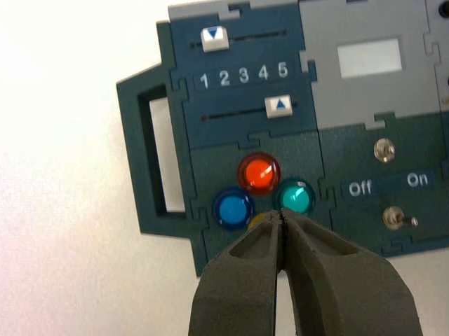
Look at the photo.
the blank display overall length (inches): 2
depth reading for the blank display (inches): 9
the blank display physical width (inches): 1
